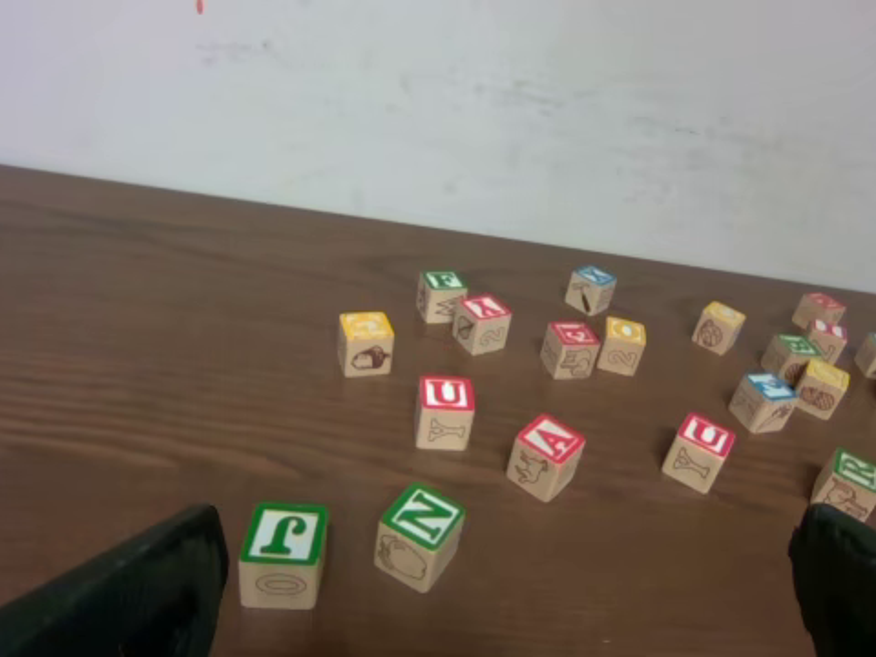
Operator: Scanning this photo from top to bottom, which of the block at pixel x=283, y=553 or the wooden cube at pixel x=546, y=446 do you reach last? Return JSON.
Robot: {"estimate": "the block"}
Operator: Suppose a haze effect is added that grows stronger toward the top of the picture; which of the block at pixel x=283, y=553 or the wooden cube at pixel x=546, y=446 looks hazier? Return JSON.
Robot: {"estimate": "the wooden cube"}
